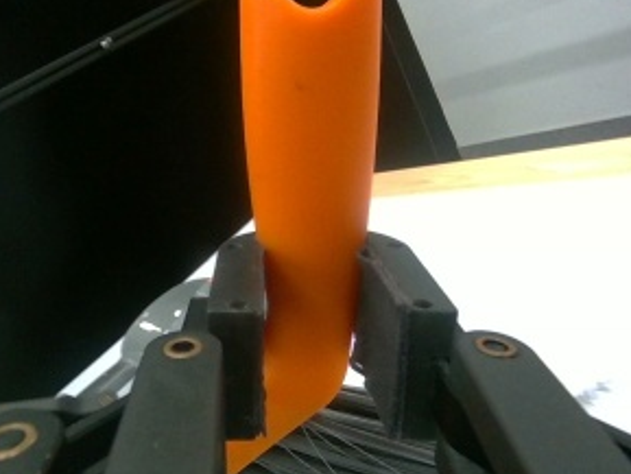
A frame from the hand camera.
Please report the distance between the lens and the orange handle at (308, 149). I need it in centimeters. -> Roughly 8.4 cm
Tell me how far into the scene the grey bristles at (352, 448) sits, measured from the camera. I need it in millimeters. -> Roughly 273 mm
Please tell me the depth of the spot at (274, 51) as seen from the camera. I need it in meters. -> Roughly 0.079 m
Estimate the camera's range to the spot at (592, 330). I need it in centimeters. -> Roughly 26.7 cm
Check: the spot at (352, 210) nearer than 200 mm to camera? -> Yes
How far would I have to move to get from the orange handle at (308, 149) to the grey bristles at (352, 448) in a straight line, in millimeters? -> Roughly 235 mm
